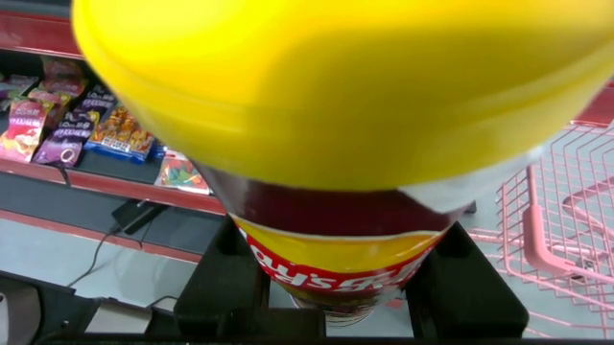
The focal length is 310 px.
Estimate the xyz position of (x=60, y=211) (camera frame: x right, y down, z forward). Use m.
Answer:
(-0.858, 0.134, 1.094)

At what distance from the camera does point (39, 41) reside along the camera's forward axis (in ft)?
1.106

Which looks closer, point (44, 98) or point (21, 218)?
point (44, 98)

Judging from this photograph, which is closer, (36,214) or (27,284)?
(27,284)

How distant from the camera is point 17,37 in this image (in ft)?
1.120

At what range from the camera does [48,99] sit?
2.619 ft

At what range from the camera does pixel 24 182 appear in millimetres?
1140

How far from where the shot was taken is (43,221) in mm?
1101

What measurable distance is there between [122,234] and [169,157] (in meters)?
0.535

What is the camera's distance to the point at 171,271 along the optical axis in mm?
1083

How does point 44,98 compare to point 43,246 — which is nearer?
point 44,98

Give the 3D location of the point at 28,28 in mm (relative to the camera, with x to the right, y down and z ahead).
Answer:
(-294, -154, 332)

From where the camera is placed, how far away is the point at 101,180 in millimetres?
719

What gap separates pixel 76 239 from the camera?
3.693ft

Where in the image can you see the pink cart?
(566, 220)

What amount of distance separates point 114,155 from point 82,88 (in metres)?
0.269

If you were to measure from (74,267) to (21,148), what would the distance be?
20.91 inches

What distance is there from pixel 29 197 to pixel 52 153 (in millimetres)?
559
